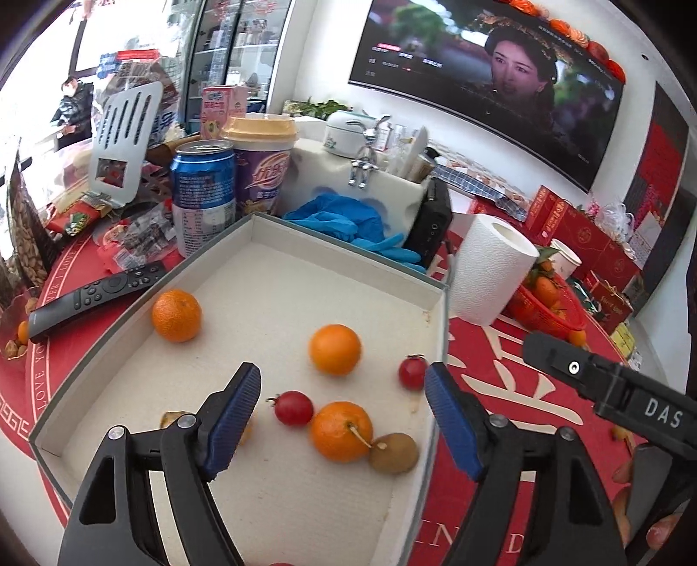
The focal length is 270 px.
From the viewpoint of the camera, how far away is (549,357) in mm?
95

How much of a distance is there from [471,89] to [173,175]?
1795 millimetres

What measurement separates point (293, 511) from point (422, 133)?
0.337 meters

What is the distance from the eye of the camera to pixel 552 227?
108.0cm

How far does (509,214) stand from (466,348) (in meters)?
1.499

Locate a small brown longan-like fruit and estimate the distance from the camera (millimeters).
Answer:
(394, 447), 131 millimeters

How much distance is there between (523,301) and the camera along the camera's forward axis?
261mm

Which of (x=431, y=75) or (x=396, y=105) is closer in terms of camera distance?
(x=431, y=75)

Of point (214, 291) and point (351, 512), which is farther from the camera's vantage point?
point (214, 291)

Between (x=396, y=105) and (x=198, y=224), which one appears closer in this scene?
(x=198, y=224)

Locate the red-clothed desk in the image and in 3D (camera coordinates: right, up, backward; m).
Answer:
(501,391), at (0.147, -0.086, -0.204)

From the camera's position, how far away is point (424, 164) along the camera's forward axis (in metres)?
0.241

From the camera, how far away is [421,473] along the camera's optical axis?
0.114 meters

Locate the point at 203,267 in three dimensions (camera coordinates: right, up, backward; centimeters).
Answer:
(-11.9, 2.5, -20.8)

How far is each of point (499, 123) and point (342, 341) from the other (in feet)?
6.024

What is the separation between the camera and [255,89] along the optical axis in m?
1.427

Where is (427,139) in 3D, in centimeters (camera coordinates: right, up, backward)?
(9.3, 17.0, -24.3)

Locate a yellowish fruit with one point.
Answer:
[167, 417]

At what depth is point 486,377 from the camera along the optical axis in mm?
214

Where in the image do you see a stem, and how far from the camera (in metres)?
(360, 437), 0.118 metres

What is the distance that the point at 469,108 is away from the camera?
4.035 ft
